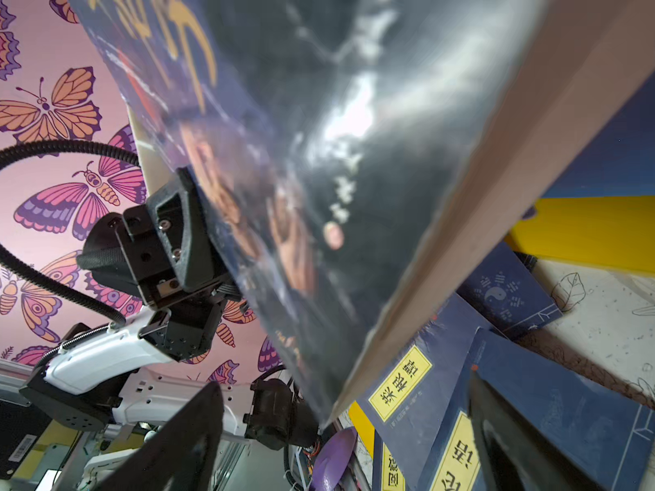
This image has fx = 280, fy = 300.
Given pixel column 147, row 401 and pixel column 83, row 215, return the one closer to the camera.
pixel column 147, row 401
Please tell me the depth of pixel column 621, row 327 as seen from the camera. I need it in cm.
~22.8cm
Which has the larger depth value, pixel column 57, row 351 or pixel column 33, row 84?
pixel column 33, row 84
From the camera, how far is pixel column 32, row 249 (cm)?
~65.4cm
Looking at this photo, what's the depth of pixel column 37, row 183 (cm)?
~64.0cm
